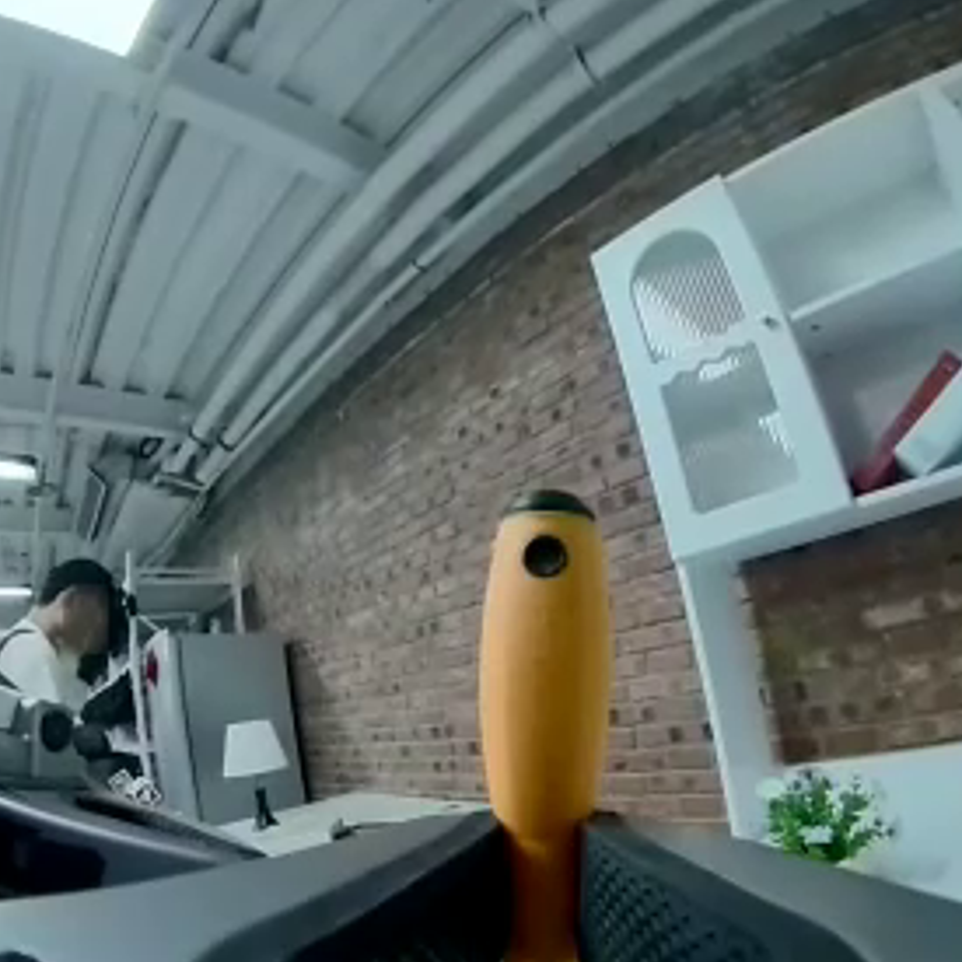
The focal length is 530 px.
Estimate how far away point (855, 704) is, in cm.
95.3
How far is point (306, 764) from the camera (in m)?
2.325
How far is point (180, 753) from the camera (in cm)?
187.5
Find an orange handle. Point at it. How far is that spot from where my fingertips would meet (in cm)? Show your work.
Where the fingertips would meet: pixel (516, 810), depth ~ 10.7 cm
Orange handle: pixel (547, 627), depth ~ 10.5 cm
Ahead = object depth - fingertip depth = 10.5 - 10.7 = -0.2 cm
Right of the fingertips ~ 0.7 cm
Down from the fingertips ~ -4.0 cm
Distance = sqrt(ahead**2 + right**2 + down**2) = sqrt((-0.2)**2 + 0.7**2 + (-4.0)**2) = 4.1 cm
